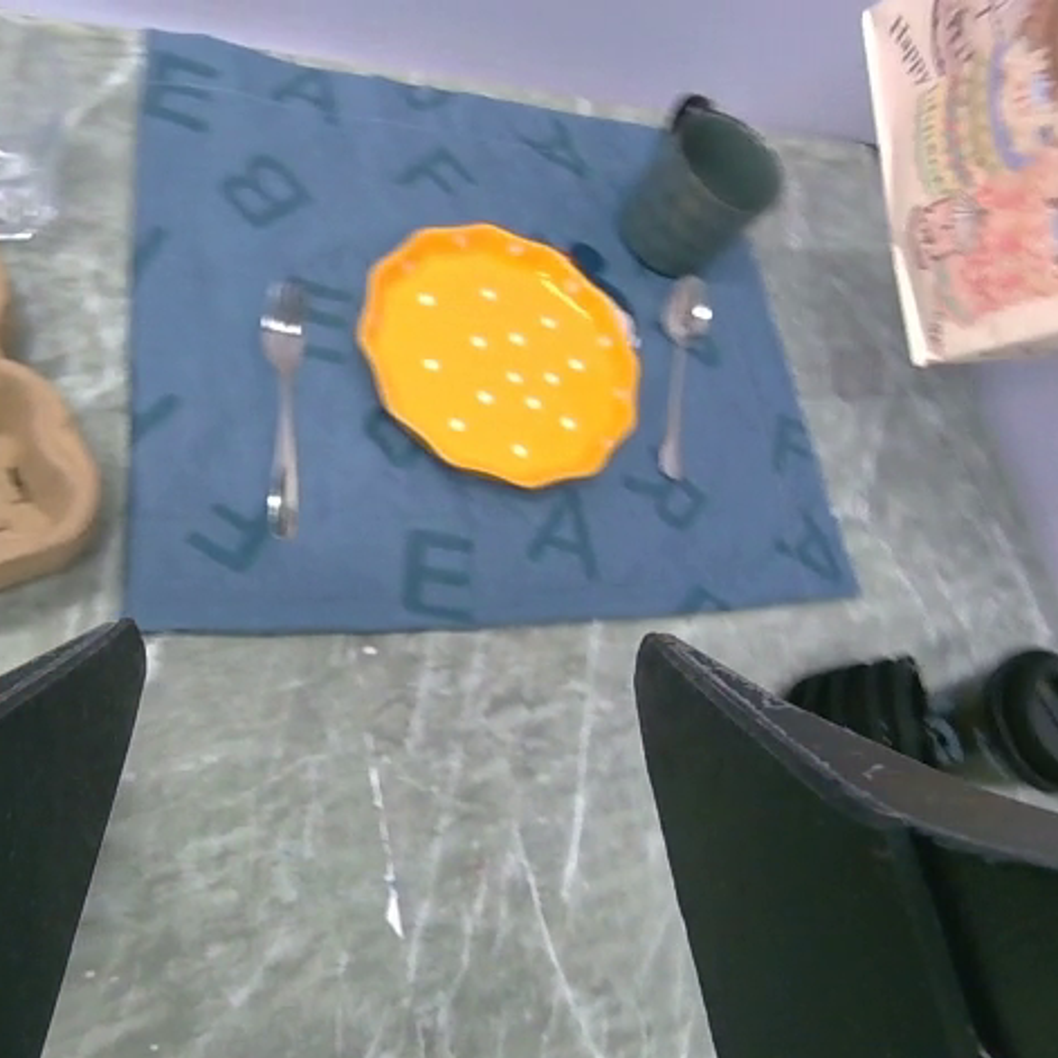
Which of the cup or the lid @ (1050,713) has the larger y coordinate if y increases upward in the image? The cup.
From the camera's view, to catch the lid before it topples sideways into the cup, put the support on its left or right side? Left.
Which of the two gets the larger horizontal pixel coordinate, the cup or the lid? The lid.
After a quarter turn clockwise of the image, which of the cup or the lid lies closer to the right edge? The cup.
